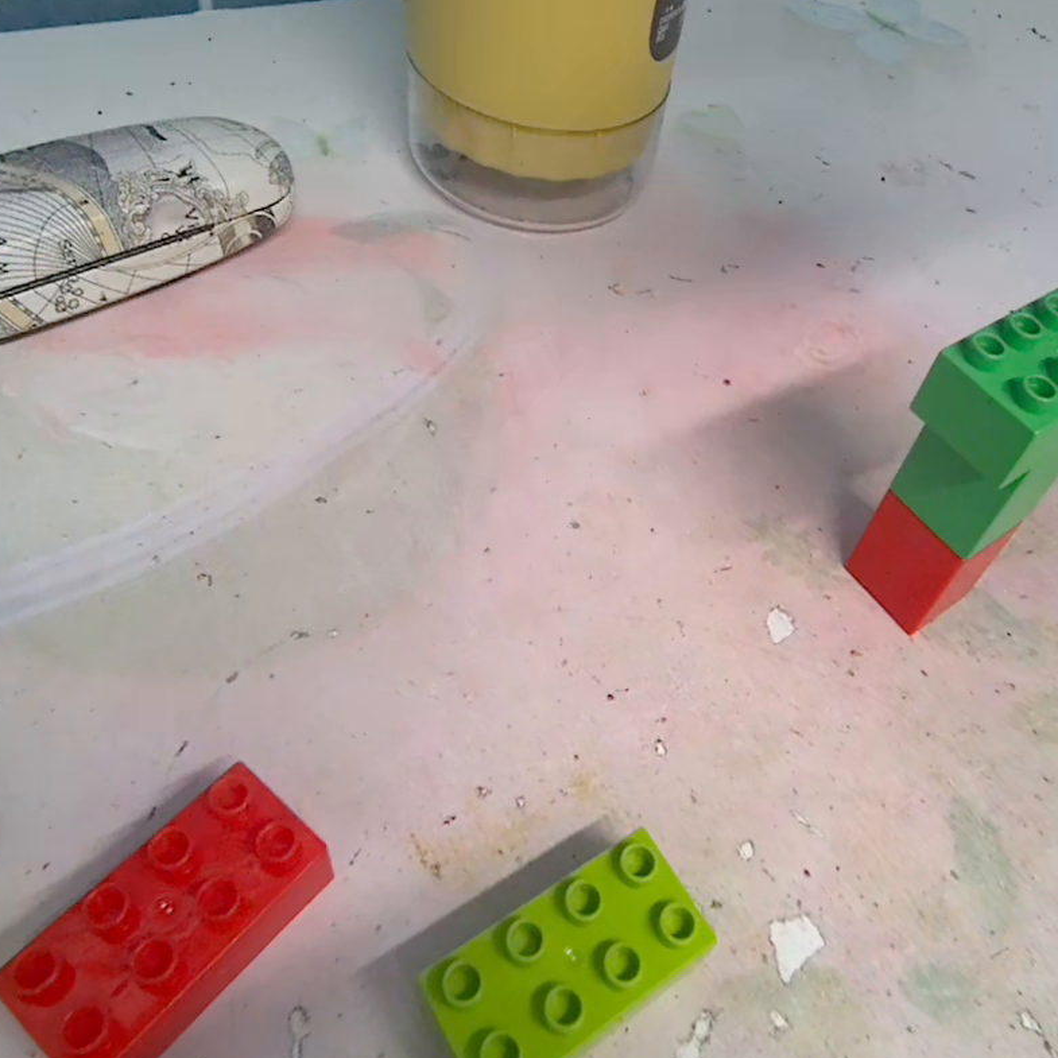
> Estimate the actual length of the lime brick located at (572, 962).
62 mm, roughly.
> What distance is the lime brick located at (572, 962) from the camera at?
The lime brick located at (572, 962) sits about 206 mm away.
